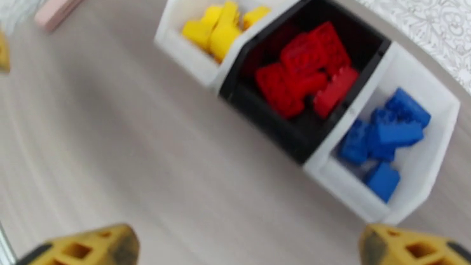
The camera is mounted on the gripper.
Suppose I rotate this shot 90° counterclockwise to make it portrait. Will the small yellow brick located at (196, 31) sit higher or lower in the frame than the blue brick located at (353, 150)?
lower
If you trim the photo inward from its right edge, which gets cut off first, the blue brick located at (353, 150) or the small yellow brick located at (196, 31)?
the blue brick
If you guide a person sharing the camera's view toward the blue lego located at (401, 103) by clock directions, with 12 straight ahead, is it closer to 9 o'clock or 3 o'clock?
3 o'clock
